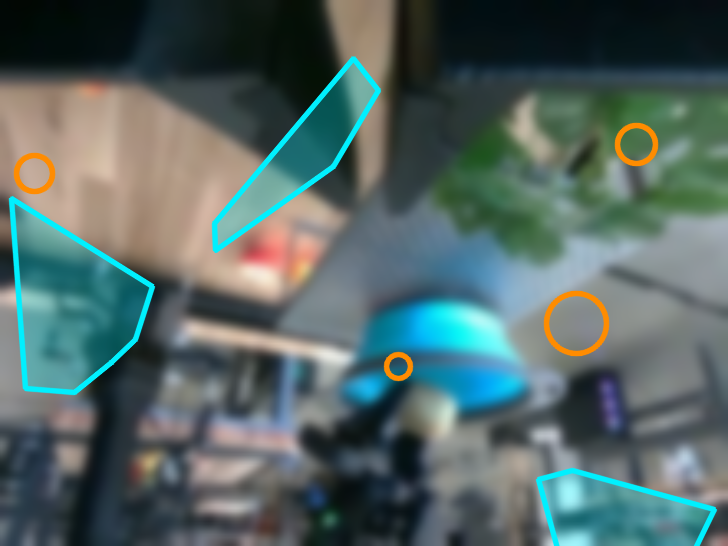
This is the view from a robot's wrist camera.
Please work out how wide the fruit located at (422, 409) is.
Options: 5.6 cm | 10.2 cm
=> 5.6 cm
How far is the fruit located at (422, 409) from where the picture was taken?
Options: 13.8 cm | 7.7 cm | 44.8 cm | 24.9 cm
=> 44.8 cm
